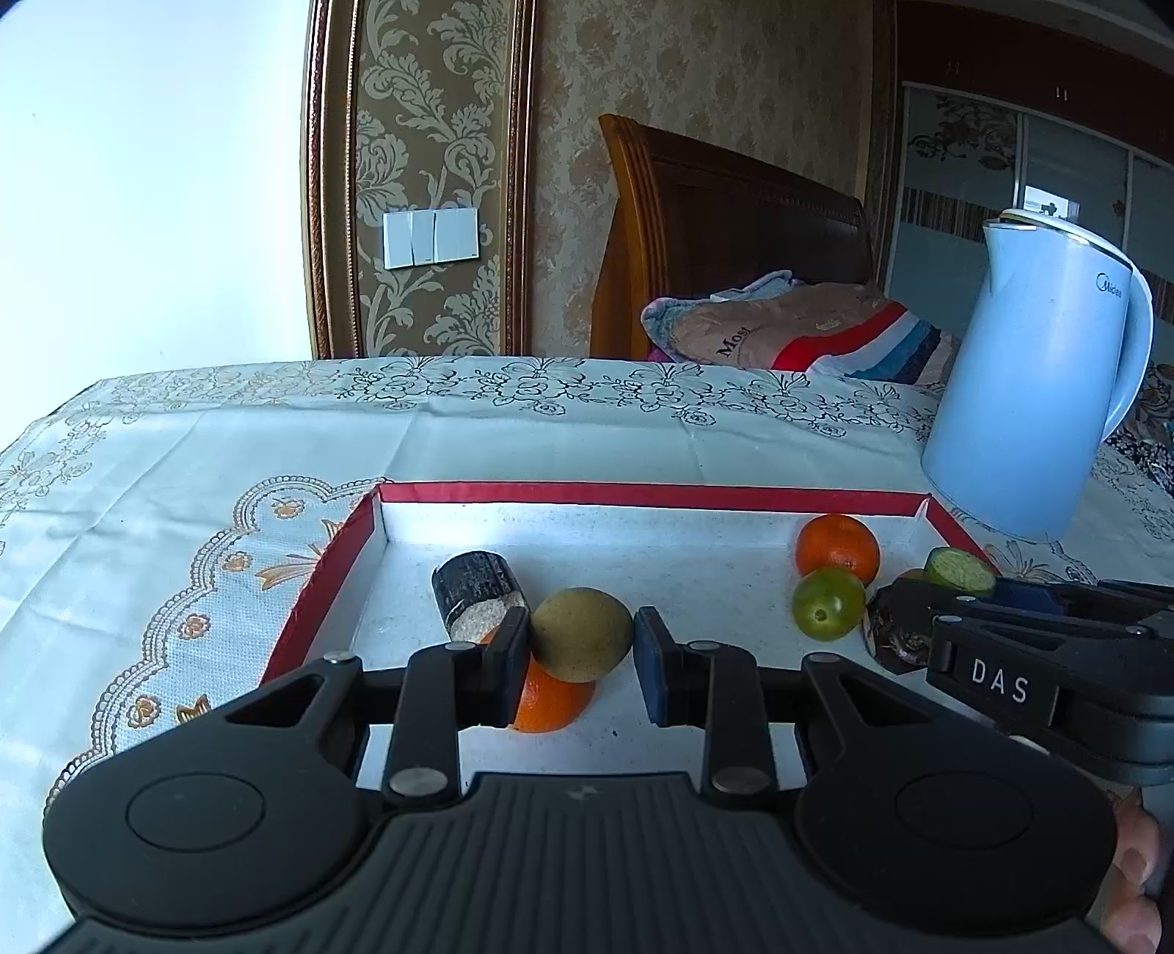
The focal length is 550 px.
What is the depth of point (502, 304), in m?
0.97
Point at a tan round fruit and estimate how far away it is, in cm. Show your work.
Pixel: (580, 630)
Edge pixels: (582, 588), (582, 682)
Size in pixels = 682 - 588 = 94 px
Actual size ≈ 2.6 cm
Distance = focal length × actual size / size in pixels = 550 × 2.6 / 94 = 15.2 cm
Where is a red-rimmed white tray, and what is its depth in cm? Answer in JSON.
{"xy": [703, 555], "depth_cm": 27.9}
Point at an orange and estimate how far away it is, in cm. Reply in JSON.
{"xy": [829, 541], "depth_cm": 24.8}
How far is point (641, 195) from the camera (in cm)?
101.9
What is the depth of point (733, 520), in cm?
28.2
